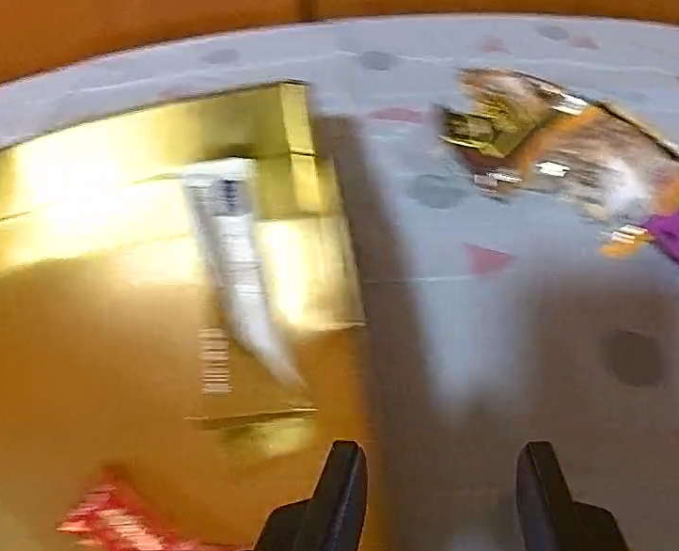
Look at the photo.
The small red snack @ (124, 531) lies at a distance from the long white packet @ (231, 248) of about 139 millimetres.
The z-distance from the camera to the long white packet @ (231, 248) is 275 millimetres.
From where the picture was taken, the point at (201, 59) is about 463 millimetres away.
In this image, the depth of the point at (68, 92) is roughly 461 millimetres.
In this image, the depth of the small red snack @ (124, 531) is roughly 186 millimetres.
In this image, the depth of the point at (444, 438) is roughly 223 millimetres.
The camera depth at the point at (538, 207) is 310 millimetres.
